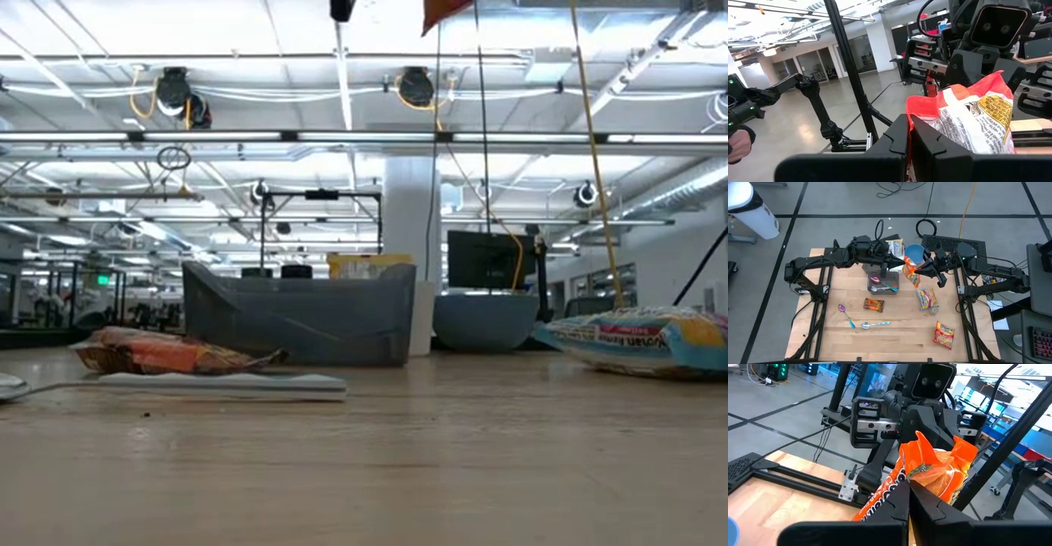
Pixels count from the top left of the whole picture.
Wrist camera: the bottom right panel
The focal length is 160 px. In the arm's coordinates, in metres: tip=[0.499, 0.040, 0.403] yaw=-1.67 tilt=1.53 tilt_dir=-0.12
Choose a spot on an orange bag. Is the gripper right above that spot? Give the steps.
Orange bag: at (931, 473)
Where the gripper would land: (906, 485)
Offset right in the picture: about 0.010 m
Offset up in the picture: about -0.002 m
Picture right, in the arm's axes = (cos(yaw), sin(yaw)) = (cos(-1.67), sin(-1.67)) = (-0.099, -0.995)
Picture up, in the arm's axes = (-sin(yaw), cos(yaw)) = (0.995, -0.099)
Move = offset right * picture right + offset up * picture up = 0.010 * (-0.099, -0.995) + (-0.002) * (0.995, -0.099) = (-0.003, -0.010) m
New position = tip + move = (0.499, 0.040) + (-0.003, -0.010) = (0.496, 0.030) m
Length of the move = sqrt((-0.003)^2 + (-0.010)^2) = 0.010 m
Lined up (within 0.02 m)? 0.010 < 0.02, so yes
